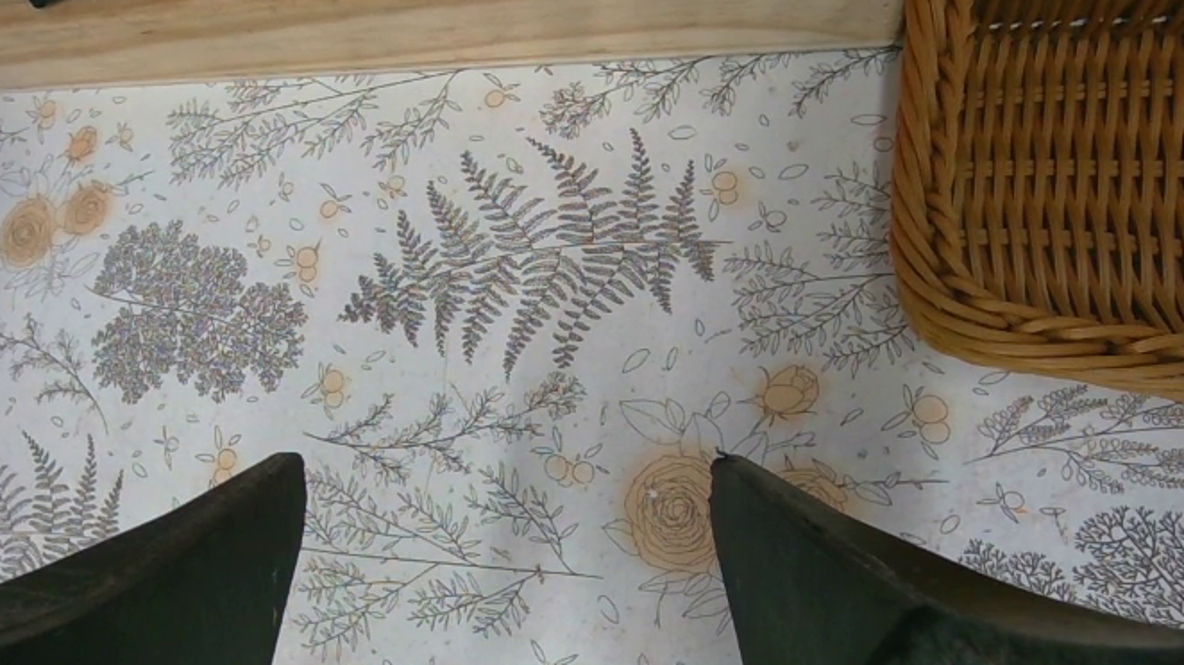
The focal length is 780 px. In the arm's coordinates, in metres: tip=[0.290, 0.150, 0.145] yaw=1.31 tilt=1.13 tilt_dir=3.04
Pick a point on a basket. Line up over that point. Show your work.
Basket: at (1079, 165)
Going straight down, the gripper lands at: (637, 509)
Gap right in the image ≈ 0.149 m
Gap up in the image ≈ 0.106 m
Image right, in the arm's axes = (cos(yaw), sin(yaw)) = (cos(1.31), sin(1.31)) = (0.258, 0.966)
Image up, in the arm's axes = (-sin(yaw), cos(yaw)) = (-0.966, 0.258)
Move = gap right × image right + gap up × image up = 0.149 × (0.258, 0.966) + 0.106 × (-0.966, 0.258) = (-0.064, 0.171) m
Goal = tip + move = (0.290, 0.150) + (-0.064, 0.171) = (0.226, 0.321) m
Length of the move = √((-0.064)² + 0.171²) = 0.183 m
Lined up before moving (within 0.02 m)? 0.183 ≥ 0.02, so no
